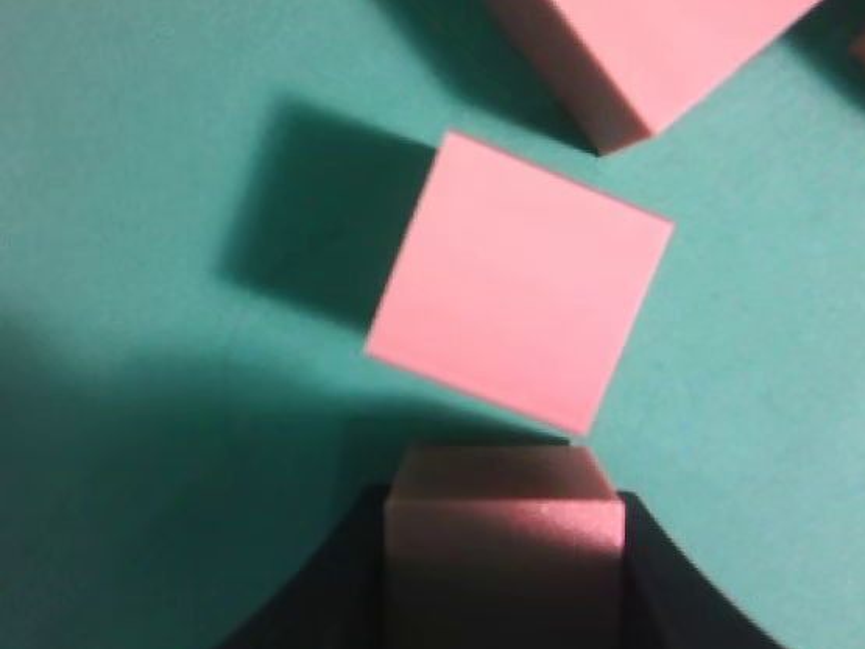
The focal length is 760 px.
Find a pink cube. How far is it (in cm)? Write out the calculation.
Pixel: (504, 537)
Edge pixels: (385, 582), (621, 582)
Size in the image = 621 - 385 = 236 px
Physical size: about 3.0 cm
Depth = focal length * physical size / size in the image = 760 * 3.0 / 236 = 9.7 cm
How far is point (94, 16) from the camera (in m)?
0.12
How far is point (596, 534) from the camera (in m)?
0.10
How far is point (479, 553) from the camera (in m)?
0.10
